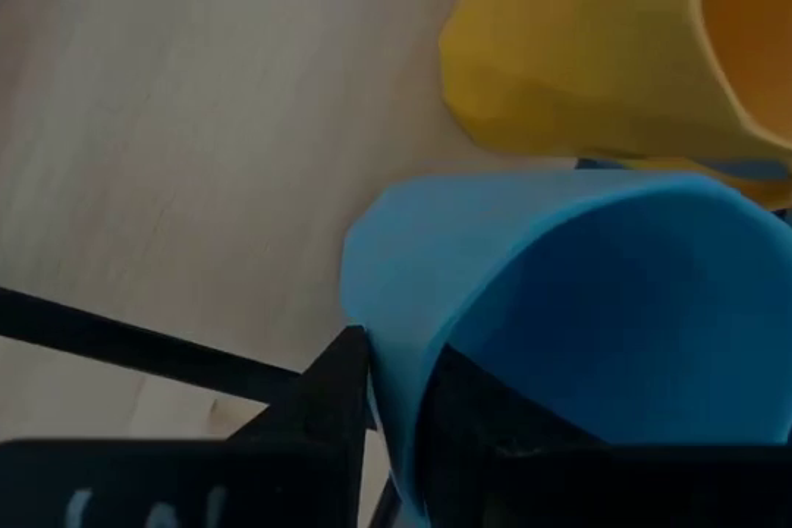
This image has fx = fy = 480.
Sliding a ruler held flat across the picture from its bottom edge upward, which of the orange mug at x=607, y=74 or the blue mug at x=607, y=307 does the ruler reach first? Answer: the blue mug
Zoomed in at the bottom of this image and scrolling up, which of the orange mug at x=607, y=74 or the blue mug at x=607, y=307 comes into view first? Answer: the blue mug
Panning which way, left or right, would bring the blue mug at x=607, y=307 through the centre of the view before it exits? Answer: right
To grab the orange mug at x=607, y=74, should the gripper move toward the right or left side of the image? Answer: right
